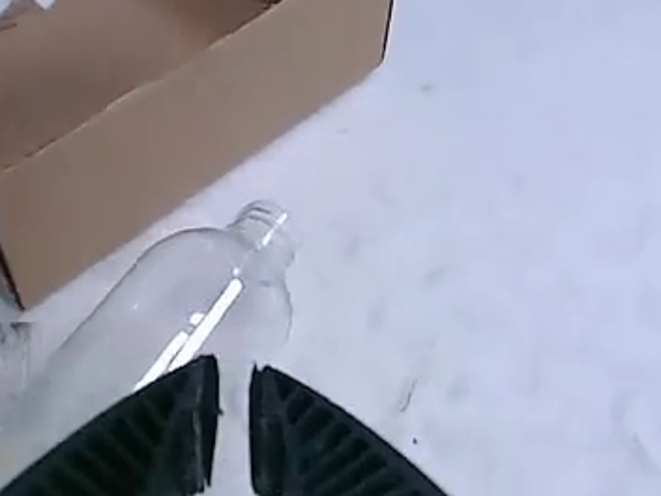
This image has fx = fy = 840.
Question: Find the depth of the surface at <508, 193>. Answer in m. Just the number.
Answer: 0.259

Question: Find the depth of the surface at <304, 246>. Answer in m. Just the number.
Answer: 0.242

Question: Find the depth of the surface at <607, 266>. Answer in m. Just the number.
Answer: 0.242

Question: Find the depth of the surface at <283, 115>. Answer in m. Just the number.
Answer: 0.267

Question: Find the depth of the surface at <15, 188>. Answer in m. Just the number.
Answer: 0.197

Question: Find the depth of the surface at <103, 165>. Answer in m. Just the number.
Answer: 0.216

